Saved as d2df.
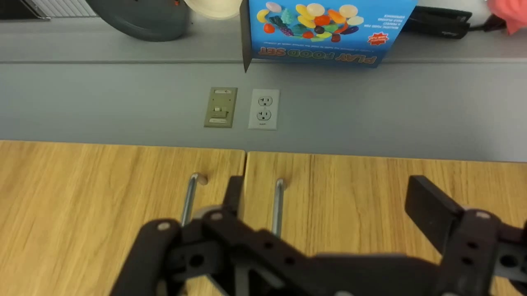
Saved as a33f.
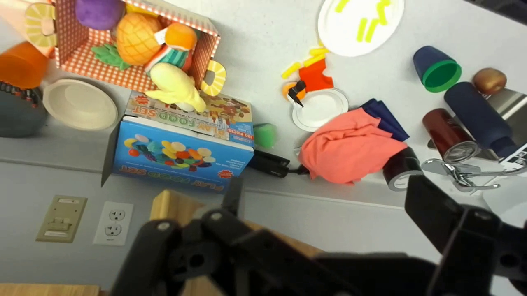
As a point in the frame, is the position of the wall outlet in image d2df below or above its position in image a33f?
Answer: above
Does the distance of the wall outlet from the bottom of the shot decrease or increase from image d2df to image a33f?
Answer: decrease
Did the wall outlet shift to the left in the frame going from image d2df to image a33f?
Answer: yes
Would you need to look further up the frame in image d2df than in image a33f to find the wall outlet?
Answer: yes
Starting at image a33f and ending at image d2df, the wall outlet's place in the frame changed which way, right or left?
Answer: right
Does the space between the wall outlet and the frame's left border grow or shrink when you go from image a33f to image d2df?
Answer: grow
